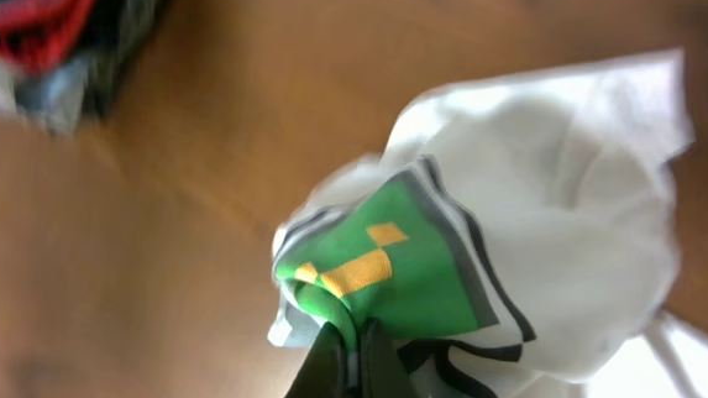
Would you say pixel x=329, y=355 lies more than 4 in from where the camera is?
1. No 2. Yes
1
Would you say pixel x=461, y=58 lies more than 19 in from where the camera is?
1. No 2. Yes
1
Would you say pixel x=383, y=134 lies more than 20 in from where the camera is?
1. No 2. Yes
1
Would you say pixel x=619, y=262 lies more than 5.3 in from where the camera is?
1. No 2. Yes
2
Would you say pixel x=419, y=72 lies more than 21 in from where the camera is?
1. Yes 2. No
2
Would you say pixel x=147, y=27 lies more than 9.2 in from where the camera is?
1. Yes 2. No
1
